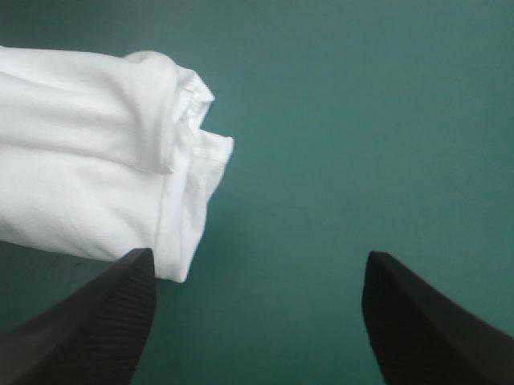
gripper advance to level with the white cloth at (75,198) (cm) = 10.5
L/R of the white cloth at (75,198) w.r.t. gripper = left
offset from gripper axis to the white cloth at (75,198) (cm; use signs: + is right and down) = (-10.5, 2.1)
